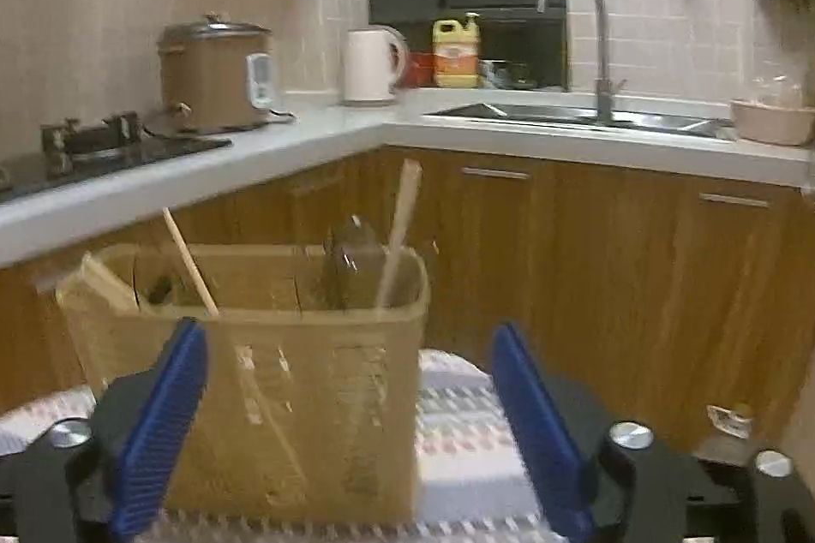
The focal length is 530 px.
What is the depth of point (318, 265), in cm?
28.5
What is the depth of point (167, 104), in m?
1.124
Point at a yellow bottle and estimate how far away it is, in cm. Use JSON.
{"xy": [456, 54], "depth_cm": 162.6}
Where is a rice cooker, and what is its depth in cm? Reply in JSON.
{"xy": [218, 74], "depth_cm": 108.3}
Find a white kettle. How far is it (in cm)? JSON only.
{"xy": [374, 65], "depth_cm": 151.9}
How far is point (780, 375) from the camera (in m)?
0.796
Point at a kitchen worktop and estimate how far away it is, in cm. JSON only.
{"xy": [30, 228], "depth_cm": 52.5}
